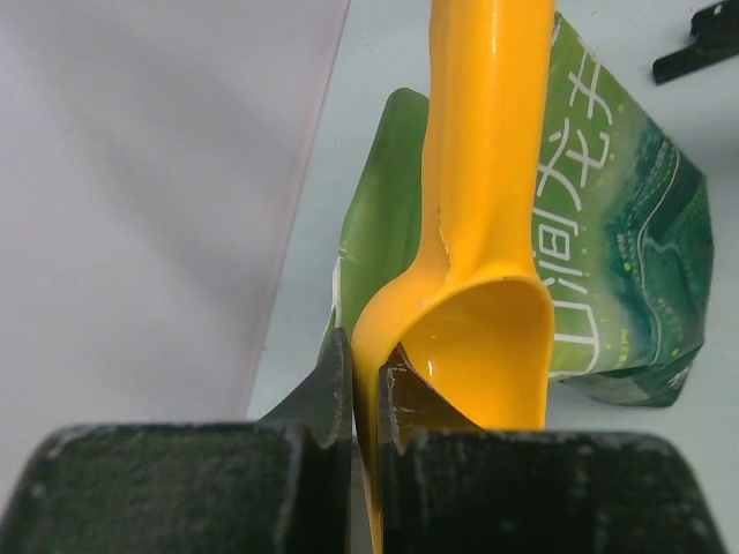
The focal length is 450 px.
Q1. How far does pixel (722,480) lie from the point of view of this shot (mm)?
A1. 320 mm

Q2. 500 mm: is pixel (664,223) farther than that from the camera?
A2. No

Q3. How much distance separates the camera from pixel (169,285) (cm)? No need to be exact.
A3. 54 cm

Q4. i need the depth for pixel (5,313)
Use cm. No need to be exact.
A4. 42 cm

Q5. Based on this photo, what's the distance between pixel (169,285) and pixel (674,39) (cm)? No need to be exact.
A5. 57 cm

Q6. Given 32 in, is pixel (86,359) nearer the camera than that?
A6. Yes

